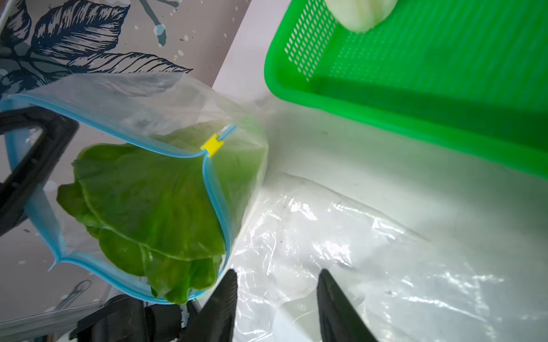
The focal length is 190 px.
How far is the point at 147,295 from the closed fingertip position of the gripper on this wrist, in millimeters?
138

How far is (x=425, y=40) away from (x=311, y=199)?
0.844ft

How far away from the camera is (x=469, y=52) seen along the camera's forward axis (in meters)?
0.23

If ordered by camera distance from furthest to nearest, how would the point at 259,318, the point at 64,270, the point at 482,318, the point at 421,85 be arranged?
1. the point at 64,270
2. the point at 259,318
3. the point at 421,85
4. the point at 482,318

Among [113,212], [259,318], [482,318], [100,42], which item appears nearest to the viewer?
[113,212]

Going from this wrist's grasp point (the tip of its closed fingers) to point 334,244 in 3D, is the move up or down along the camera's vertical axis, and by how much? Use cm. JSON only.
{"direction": "down", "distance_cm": 4.7}

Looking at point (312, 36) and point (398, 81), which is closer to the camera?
point (398, 81)

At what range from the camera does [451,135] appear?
0.510 feet

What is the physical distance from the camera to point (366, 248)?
244mm

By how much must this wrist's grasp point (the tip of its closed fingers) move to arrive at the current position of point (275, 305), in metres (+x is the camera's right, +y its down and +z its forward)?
(0.000, 0.143, 0.196)

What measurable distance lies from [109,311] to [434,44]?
0.58 meters

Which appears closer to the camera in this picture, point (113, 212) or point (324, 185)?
point (113, 212)

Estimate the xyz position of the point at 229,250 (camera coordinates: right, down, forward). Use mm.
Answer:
(-34, 57, 144)

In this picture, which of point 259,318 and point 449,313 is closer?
point 449,313

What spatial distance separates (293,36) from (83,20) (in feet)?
1.37

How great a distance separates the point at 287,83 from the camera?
291mm

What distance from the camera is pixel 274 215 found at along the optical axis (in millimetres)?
326

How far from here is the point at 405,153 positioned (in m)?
0.25

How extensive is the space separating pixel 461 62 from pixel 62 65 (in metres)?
0.66

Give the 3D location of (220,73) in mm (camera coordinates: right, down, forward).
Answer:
(-148, -241, 522)

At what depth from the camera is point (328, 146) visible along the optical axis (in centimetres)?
30.4

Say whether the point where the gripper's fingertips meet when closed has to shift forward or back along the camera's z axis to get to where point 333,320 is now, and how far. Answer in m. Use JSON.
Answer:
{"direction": "back", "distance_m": 0.028}

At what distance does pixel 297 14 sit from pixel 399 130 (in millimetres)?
220

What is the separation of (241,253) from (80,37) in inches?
19.69

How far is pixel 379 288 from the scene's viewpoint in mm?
228

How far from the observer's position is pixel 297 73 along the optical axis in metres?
0.31

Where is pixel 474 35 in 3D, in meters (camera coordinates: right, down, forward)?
(0.242, -0.151, 0.232)
